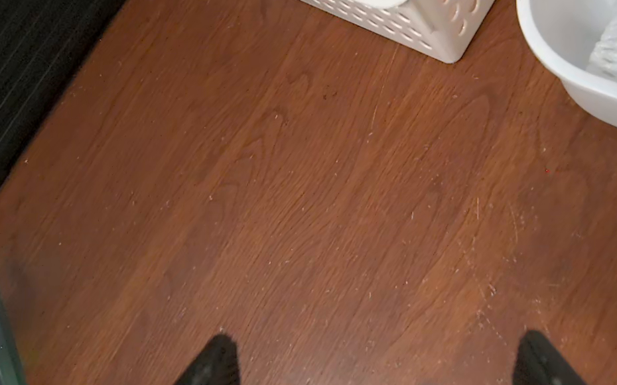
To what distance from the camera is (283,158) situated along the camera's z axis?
318 millimetres

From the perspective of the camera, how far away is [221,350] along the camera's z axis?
0.098m

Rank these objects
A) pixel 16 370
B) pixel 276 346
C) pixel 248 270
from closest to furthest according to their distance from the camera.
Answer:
1. pixel 276 346
2. pixel 248 270
3. pixel 16 370

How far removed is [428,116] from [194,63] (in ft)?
0.787

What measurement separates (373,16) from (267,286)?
6.64 inches

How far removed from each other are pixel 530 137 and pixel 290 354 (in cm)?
17.4

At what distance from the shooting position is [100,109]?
47.5 centimetres

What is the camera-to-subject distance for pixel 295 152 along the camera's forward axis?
12.36 inches

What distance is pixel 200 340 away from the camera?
321mm

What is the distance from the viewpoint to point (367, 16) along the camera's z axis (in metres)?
0.261

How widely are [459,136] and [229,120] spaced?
7.47 inches

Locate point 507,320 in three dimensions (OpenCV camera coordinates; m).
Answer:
(0.094, 0.055, 0.209)

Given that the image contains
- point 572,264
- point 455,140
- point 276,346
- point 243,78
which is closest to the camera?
point 572,264

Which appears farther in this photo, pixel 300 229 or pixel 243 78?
pixel 243 78

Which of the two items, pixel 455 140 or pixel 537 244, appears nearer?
pixel 537 244

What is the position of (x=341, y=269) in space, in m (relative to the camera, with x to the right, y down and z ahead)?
(0.021, 0.039, 0.270)

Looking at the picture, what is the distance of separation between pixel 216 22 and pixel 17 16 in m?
0.210

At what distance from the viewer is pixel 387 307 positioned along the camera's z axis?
248mm

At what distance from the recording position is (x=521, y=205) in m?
0.215

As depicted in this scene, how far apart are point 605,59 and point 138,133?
0.380 meters

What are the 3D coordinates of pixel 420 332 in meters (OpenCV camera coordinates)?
(0.058, 0.064, 0.234)

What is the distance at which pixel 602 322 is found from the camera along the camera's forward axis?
0.608 feet

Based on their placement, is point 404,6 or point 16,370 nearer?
point 404,6
